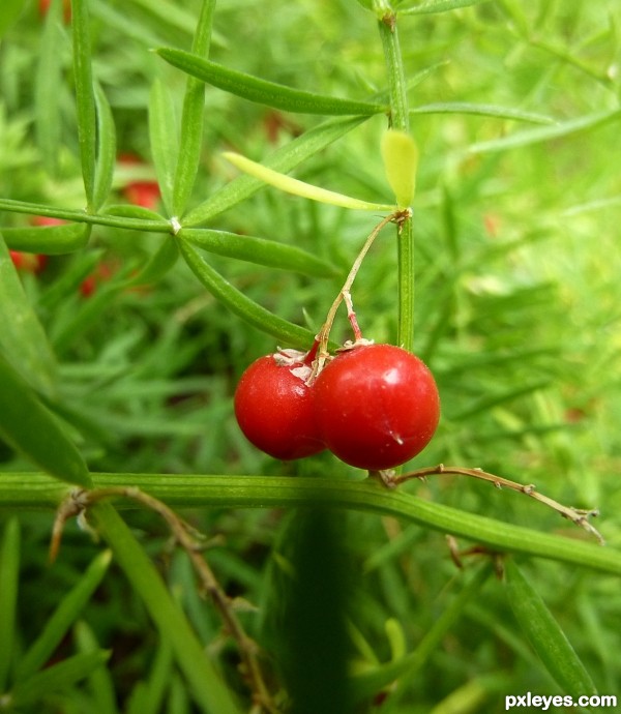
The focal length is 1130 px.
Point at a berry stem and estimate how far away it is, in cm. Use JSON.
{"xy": [347, 294], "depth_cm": 8.0}
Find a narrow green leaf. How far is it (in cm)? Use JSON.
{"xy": [264, 87], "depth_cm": 8.2}
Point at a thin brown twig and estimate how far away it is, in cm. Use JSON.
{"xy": [502, 484], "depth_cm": 8.7}
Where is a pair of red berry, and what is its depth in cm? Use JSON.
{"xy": [341, 406], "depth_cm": 7.5}
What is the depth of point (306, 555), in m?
0.06
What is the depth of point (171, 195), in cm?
8.6
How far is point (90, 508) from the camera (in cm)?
8.3
